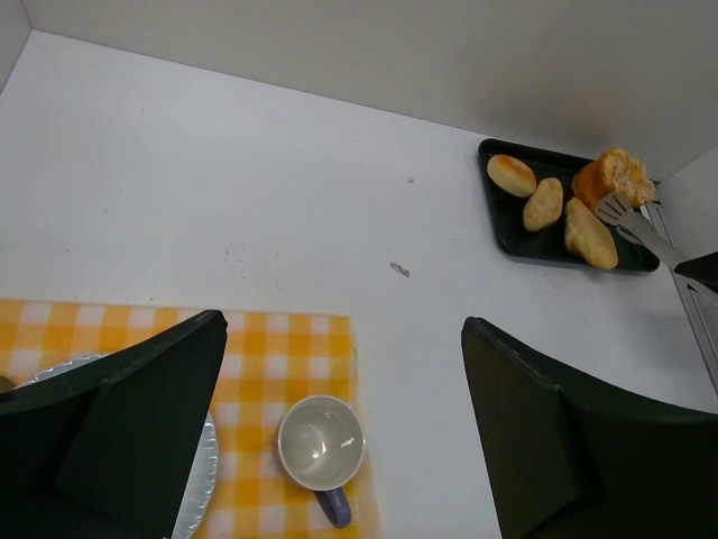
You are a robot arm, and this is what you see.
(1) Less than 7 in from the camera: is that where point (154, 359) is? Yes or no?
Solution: Yes.
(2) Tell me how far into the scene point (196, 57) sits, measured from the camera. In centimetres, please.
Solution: 66.5 cm.
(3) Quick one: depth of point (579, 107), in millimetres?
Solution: 765 mm.
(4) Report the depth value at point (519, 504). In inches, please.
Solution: 3.9 in.
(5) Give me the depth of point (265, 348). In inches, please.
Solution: 20.3 in.
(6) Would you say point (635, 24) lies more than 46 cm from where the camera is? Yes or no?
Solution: Yes.
